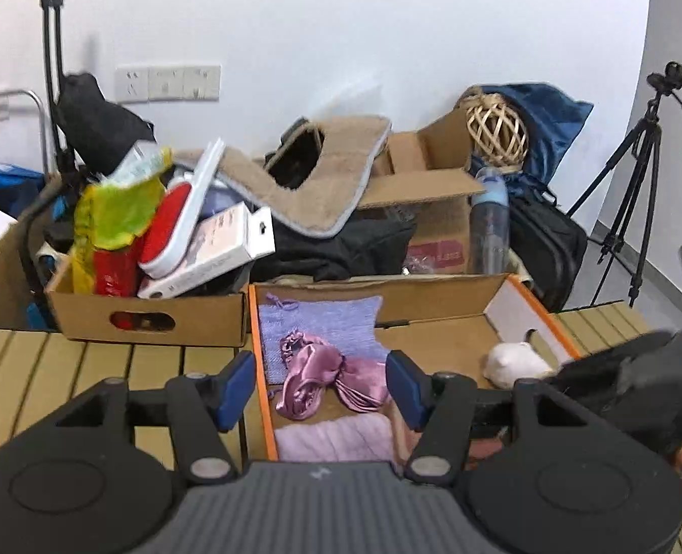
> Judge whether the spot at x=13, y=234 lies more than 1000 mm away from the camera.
no
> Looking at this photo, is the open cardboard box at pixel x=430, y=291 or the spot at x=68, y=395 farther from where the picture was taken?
the open cardboard box at pixel x=430, y=291
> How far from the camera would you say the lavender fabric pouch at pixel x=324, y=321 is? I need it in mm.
387 mm
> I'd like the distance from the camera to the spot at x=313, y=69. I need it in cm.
78.7 cm
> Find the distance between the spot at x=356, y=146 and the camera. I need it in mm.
578 mm
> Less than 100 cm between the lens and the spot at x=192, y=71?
yes
